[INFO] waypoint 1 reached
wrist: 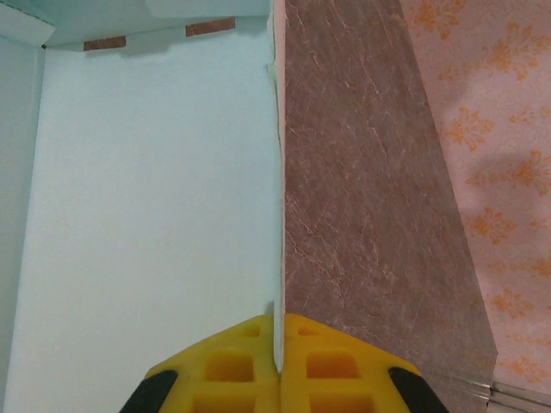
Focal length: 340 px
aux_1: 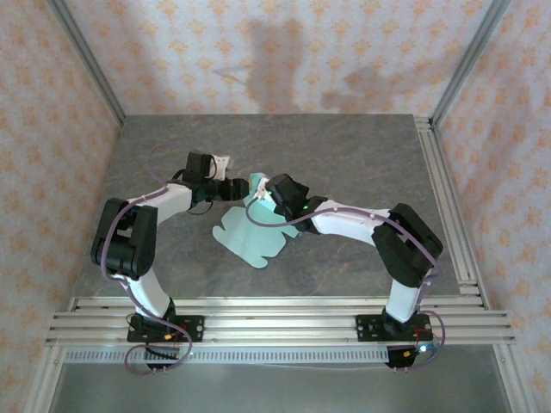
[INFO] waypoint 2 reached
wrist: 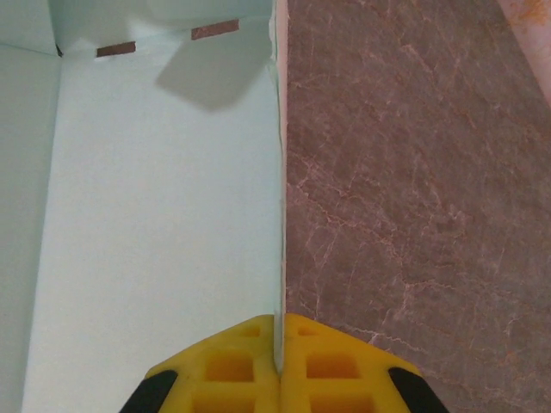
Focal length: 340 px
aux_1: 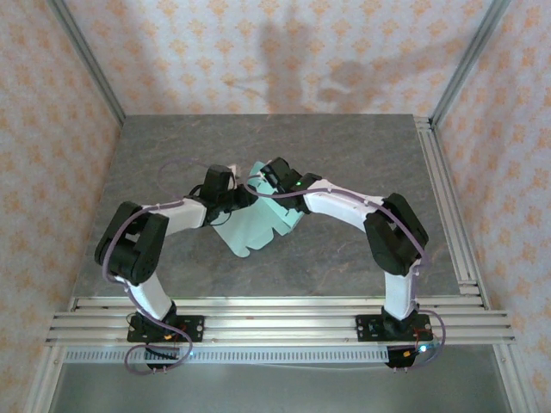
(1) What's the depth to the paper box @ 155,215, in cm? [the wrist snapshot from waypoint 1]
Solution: 13.3 cm.
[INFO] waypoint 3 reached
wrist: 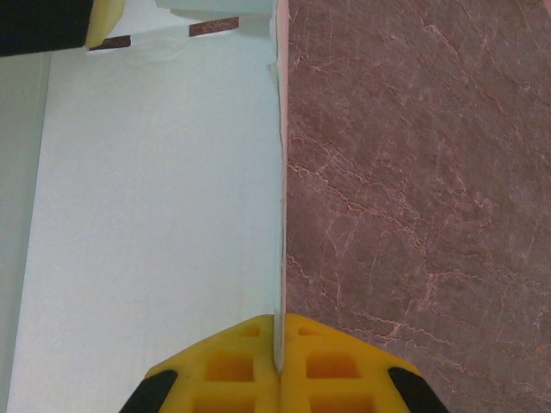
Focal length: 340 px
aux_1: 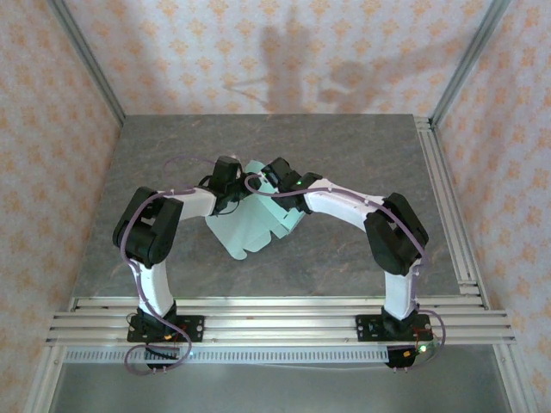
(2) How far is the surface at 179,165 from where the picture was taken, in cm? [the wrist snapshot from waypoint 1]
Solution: 13.4 cm.
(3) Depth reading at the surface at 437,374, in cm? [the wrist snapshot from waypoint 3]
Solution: 23.5 cm.
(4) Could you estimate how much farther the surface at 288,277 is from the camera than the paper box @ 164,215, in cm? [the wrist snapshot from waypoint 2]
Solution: 5.5 cm.
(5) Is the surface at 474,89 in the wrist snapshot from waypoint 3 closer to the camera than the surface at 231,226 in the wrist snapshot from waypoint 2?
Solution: No.
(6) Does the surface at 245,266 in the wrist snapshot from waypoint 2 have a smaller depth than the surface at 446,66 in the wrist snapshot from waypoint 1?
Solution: Yes.
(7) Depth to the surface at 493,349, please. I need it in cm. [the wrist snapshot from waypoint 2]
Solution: 29.3 cm.
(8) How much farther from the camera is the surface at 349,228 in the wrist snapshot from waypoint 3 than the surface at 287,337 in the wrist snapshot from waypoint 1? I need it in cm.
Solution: 12.9 cm.
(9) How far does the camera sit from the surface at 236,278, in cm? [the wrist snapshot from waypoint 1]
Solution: 12.3 cm.
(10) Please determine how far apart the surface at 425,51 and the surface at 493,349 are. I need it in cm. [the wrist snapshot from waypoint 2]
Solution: 26.2 cm.
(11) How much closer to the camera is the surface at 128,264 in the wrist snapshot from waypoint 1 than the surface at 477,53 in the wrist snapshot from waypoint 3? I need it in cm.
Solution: 14.0 cm.
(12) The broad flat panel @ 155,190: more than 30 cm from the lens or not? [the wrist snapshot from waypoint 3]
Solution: No.
